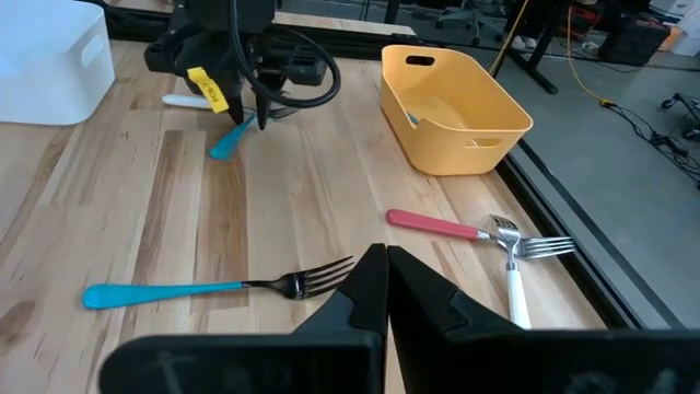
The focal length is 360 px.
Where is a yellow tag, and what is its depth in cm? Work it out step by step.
Pixel: (211, 89)
Opposite edges: (193, 68), (224, 111)
Span in the image = sqrt((224 - 193)^2 + (111 - 68)^2) = 53 px
Physical span ≈ 4.4 cm
Distance from the camera = focal length * physical span / span in the image = 360 * 4.4 / 53 = 29.9 cm
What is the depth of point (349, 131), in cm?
47.2
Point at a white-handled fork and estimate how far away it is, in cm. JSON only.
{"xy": [185, 99], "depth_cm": 44.0}
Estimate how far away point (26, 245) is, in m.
0.278
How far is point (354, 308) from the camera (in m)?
0.066
